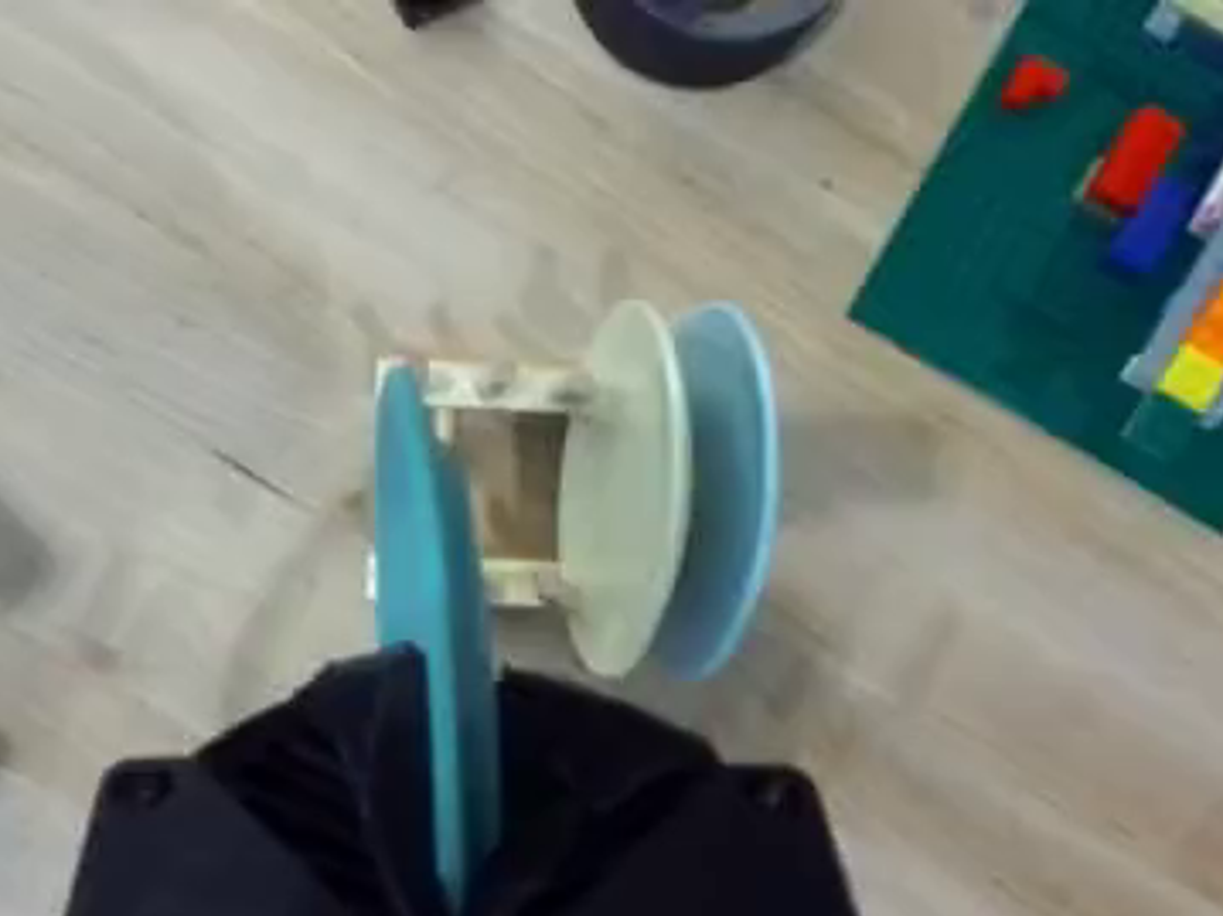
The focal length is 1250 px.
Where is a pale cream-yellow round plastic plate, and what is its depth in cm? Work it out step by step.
Position in the image: (628, 444)
Endpoints: (625, 304), (625, 672)
Apparent size = 672 - 304 = 368 px
True size ≈ 11.1 cm
Distance from the camera = focal length · true size / apparent size = 1250 · 11.1 / 368 = 37.7 cm
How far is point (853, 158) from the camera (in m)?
0.44
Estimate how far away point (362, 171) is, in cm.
43.6
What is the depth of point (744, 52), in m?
0.40
